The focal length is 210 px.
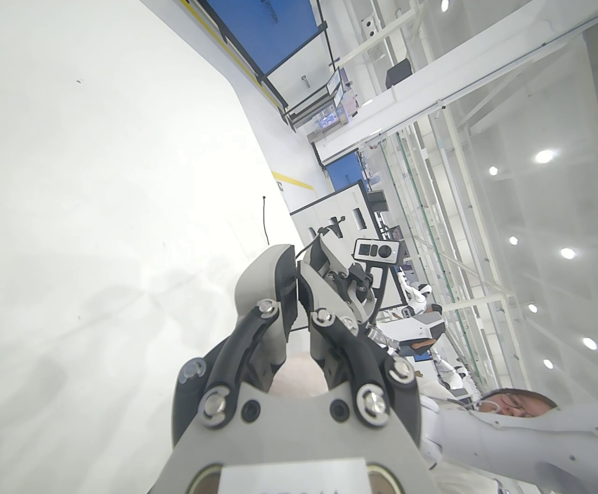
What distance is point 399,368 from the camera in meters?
0.069

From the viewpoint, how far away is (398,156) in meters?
3.845

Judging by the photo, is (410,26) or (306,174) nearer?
(306,174)

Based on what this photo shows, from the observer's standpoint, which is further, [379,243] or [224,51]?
[224,51]

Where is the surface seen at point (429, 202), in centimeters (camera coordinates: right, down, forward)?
(252.5, -95.4, 388.2)

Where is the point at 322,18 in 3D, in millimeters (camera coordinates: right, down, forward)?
(238, -2020, 1791)

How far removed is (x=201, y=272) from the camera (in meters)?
0.264

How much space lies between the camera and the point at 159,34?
0.335 metres

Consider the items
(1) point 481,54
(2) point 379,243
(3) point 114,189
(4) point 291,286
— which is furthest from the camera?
(1) point 481,54

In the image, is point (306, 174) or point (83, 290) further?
point (306, 174)

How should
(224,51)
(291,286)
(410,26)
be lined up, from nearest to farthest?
1. (291,286)
2. (224,51)
3. (410,26)

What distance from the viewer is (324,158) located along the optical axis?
2.995 metres

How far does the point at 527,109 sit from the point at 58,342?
4.174m

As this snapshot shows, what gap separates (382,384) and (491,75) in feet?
11.247

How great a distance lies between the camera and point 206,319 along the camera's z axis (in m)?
0.248

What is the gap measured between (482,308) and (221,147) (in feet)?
17.032

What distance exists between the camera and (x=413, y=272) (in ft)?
13.771

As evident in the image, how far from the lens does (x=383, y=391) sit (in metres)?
0.062

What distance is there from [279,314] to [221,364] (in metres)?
0.030

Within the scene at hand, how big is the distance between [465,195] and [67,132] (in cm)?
459.1

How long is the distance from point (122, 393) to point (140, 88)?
1.126ft

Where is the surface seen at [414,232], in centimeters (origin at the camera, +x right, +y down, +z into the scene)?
(236.1, -40.8, 409.3)

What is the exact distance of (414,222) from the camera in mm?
4062
